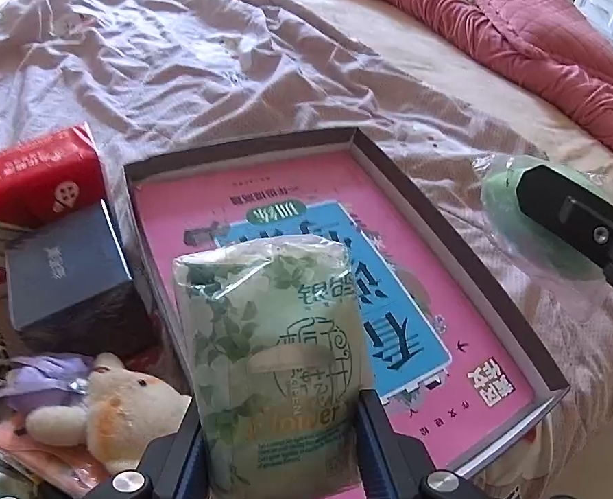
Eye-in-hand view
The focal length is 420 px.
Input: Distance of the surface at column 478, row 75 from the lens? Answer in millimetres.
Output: 701
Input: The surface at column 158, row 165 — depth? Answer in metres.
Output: 0.322
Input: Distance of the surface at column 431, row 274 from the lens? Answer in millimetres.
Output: 326
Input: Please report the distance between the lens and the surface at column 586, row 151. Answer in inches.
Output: 23.1
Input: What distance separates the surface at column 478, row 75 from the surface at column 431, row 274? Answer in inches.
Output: 22.1
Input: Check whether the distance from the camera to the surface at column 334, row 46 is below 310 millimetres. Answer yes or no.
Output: No.
